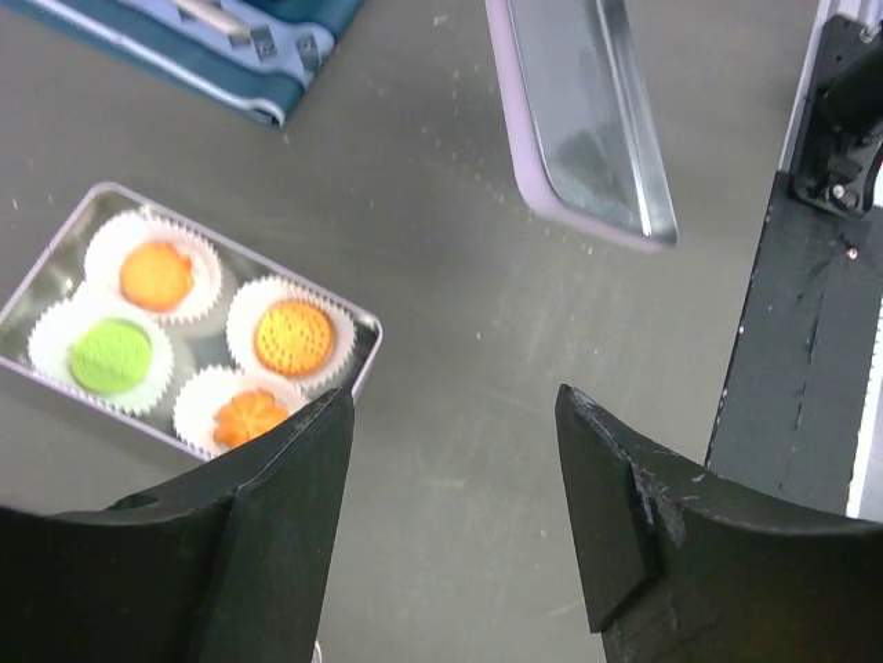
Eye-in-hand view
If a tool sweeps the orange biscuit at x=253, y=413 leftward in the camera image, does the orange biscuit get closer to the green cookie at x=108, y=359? Yes
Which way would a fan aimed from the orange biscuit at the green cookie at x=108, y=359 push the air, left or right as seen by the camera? Left
